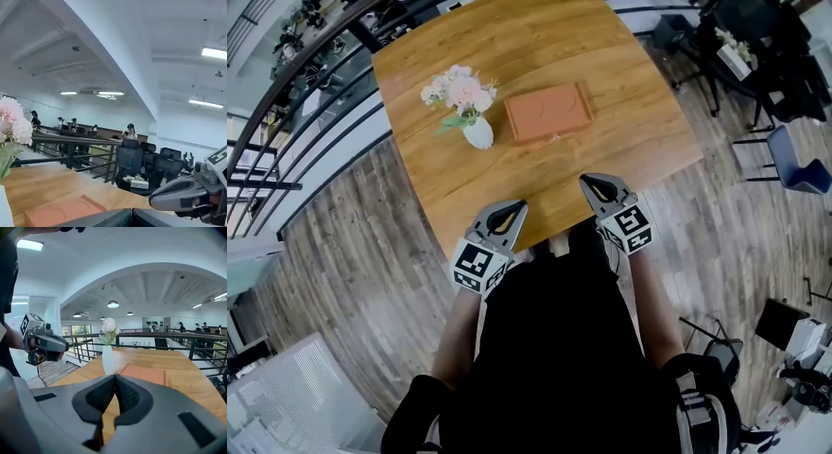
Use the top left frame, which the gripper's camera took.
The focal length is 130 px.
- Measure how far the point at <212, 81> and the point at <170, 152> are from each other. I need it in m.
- The distance is about 3.45 metres.
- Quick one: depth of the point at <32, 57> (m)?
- Close to 4.77 metres.
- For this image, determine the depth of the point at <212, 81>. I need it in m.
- About 3.65 metres.
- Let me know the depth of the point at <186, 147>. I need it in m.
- Its depth is about 5.05 metres.
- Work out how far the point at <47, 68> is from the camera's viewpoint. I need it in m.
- Close to 5.66 metres.
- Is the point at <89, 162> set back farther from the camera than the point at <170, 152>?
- Yep.
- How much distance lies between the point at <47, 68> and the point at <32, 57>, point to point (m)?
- About 0.96 metres, straight-line.
